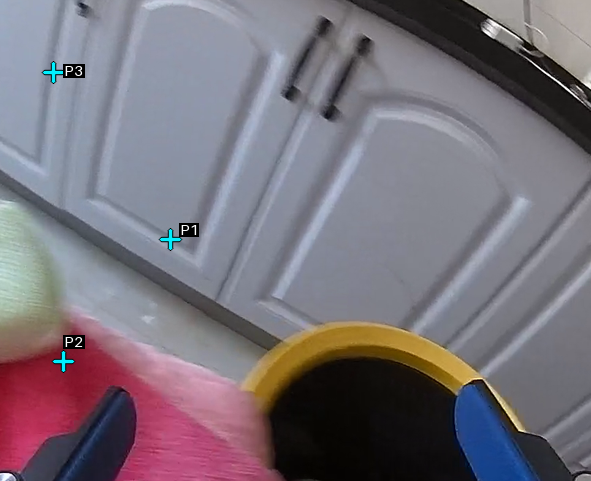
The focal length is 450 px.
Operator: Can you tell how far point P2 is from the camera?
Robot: ~6.8 in
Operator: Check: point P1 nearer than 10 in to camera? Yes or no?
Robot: No
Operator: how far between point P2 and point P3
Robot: ~29.3 in
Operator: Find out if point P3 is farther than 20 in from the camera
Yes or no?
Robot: Yes
